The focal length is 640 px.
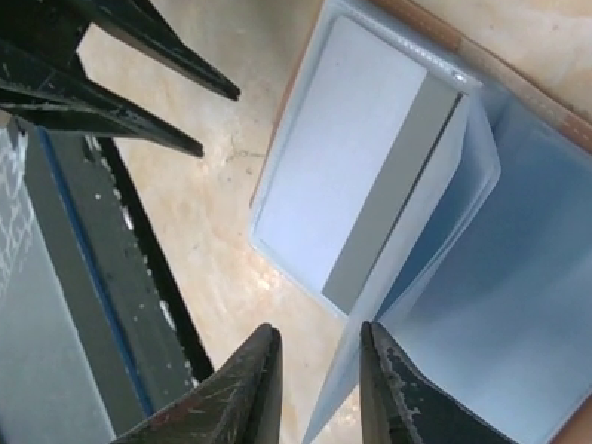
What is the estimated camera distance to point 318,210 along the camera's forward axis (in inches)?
8.43

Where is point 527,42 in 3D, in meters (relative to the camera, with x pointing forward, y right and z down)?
(0.173, 0.063, -0.049)

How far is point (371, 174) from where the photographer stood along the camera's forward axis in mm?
196

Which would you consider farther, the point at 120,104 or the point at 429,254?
the point at 120,104

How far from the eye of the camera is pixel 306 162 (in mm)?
215

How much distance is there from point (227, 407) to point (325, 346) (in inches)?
6.40

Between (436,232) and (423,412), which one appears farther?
(436,232)

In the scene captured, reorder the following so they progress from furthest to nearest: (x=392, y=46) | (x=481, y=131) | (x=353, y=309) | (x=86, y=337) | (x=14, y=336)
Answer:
1. (x=14, y=336)
2. (x=86, y=337)
3. (x=353, y=309)
4. (x=392, y=46)
5. (x=481, y=131)

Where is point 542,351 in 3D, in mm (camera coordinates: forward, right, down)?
(166, 66, 34)

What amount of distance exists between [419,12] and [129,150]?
0.215 meters

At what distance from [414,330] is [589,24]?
0.326 ft

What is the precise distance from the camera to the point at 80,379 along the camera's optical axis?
1.478ft

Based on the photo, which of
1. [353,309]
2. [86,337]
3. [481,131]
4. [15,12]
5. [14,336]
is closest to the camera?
[481,131]

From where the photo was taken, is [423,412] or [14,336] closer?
[423,412]

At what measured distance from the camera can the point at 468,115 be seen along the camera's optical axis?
0.554 feet

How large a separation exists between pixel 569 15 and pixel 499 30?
21 mm

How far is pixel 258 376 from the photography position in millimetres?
109

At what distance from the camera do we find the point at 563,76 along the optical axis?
0.165 m

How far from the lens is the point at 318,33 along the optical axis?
0.662 feet

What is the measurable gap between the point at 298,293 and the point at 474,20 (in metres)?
0.127

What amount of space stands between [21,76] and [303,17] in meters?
0.100

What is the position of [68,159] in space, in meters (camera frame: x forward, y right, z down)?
(0.433, -0.148, -0.040)

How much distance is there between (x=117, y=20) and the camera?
0.217 metres
